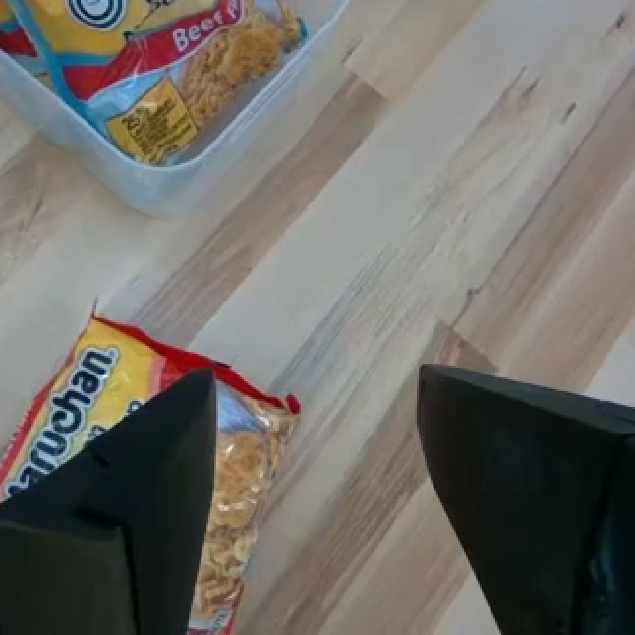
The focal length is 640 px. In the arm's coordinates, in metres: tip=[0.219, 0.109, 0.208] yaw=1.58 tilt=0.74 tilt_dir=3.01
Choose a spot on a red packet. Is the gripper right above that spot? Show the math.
Red packet: pixel (238, 462)
Where the gripper would land: (229, 487)
Gap right in the picture ≈ 0.004 m
Gap up in the picture ≈ 0.010 m
Picture right, in the arm's axes = (cos(yaw), sin(yaw)) = (cos(1.58), sin(1.58)) = (-0.009, 1.000)
Picture up, in the arm's axes = (-sin(yaw), cos(yaw)) = (-1.000, -0.009)
Move = gap right * picture right + gap up * picture up = 0.004 * (-0.009, 1.000) + 0.010 * (-1.000, -0.009) = (-0.010, 0.004) m
Goal = tip + move = (0.219, 0.109) + (-0.010, 0.004) = (0.209, 0.113) m
Length of the move = sqrt((-0.010)^2 + 0.004^2) = 0.011 m
Lined up (within 0.02 m)? 0.011 < 0.02, so yes
